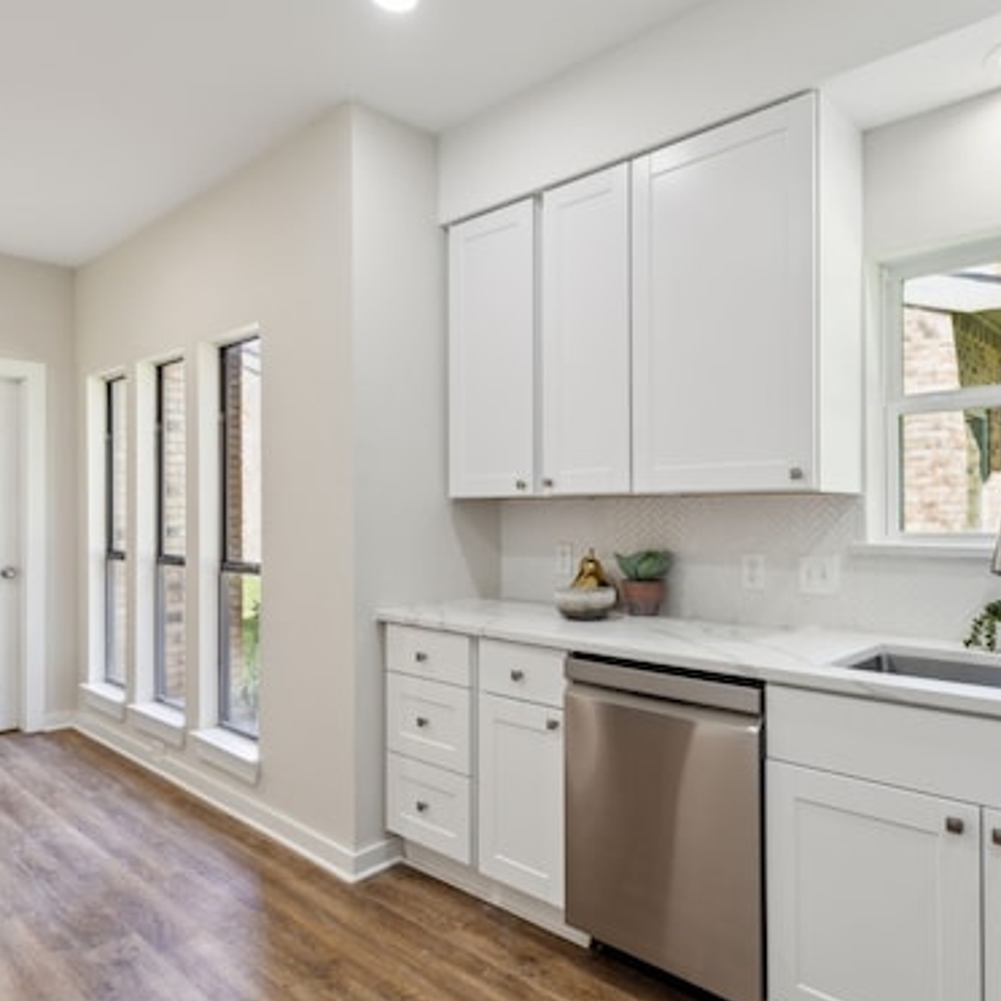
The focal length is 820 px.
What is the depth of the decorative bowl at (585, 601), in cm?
261.5
